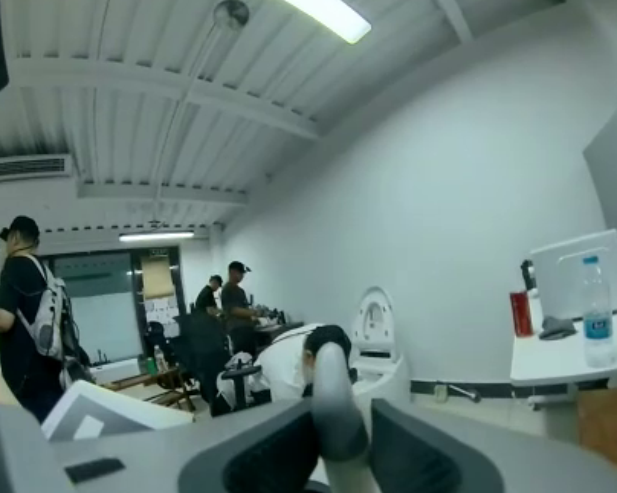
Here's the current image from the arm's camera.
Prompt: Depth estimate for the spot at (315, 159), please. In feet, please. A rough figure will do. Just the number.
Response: 9

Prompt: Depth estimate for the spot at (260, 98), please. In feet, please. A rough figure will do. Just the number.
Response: 7

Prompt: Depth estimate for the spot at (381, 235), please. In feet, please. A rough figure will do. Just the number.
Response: 6

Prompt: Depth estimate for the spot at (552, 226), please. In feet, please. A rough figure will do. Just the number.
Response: 3

